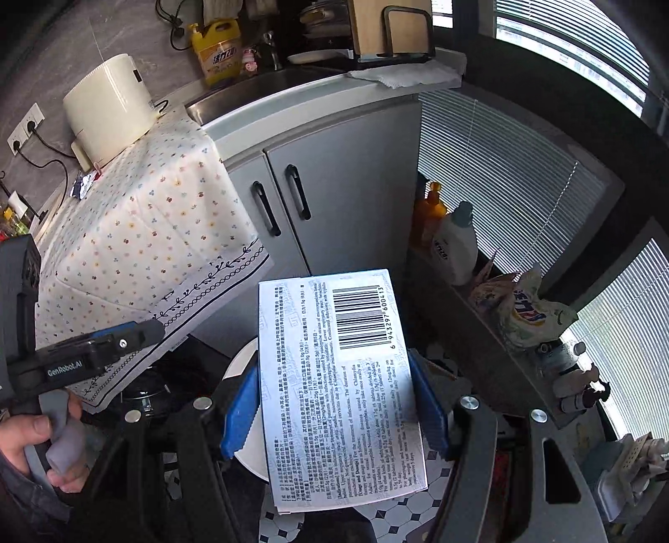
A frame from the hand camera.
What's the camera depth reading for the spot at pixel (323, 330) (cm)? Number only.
10.7
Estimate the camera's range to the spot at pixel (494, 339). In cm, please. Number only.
62.8
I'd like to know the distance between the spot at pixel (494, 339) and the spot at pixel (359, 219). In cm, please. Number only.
51.3
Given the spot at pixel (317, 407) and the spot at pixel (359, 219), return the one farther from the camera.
spot at pixel (359, 219)
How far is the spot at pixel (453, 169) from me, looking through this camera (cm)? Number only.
60.3
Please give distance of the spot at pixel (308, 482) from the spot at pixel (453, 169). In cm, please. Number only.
74.2
